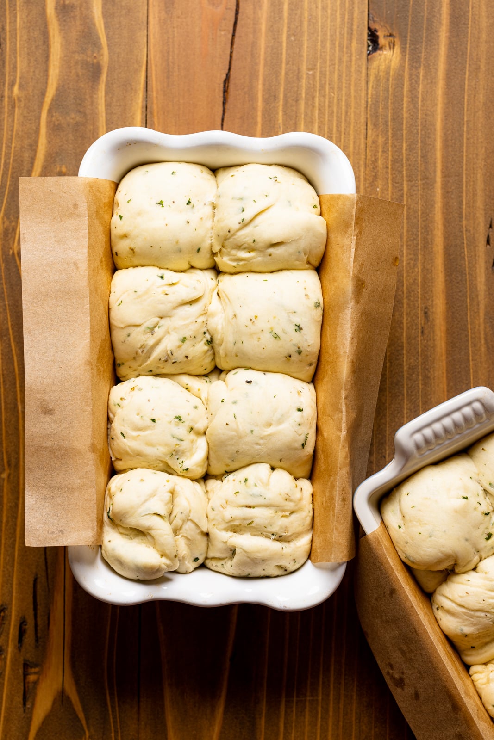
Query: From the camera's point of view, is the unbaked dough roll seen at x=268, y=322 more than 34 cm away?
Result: yes
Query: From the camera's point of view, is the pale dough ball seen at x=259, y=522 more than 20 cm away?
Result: yes
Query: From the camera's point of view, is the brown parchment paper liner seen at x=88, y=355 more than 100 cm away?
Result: no
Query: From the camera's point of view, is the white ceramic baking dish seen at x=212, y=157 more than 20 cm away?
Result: yes
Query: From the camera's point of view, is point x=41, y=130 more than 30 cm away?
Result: yes
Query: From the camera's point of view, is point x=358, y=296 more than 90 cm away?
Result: no
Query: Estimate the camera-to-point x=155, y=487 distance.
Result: 44.9 cm
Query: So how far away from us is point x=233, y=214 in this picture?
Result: 45.8 cm
